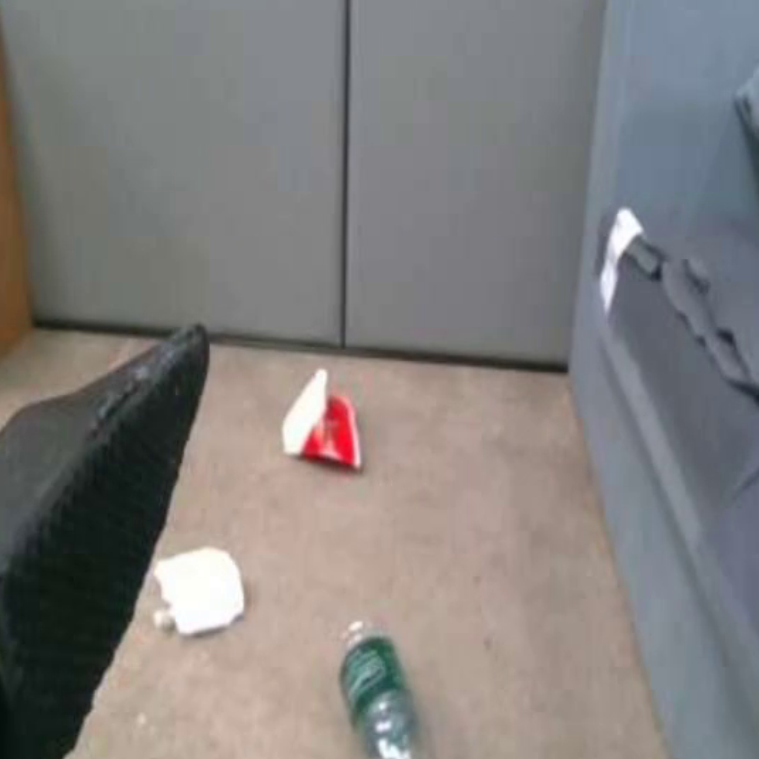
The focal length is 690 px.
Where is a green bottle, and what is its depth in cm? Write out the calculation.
Position in the image: (378, 695)
Edge pixels: (347, 713), (413, 696)
Apparent size = √((413 - 347)² + (713 - 696)²) = 68 px
Physical size ≈ 5.9 cm
Distance from the camera = focal length · physical size / apparent size = 690 · 5.9 / 68 = 59.9 cm
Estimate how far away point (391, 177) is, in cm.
116.3
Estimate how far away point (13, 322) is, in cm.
117.2
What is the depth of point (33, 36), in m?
1.124
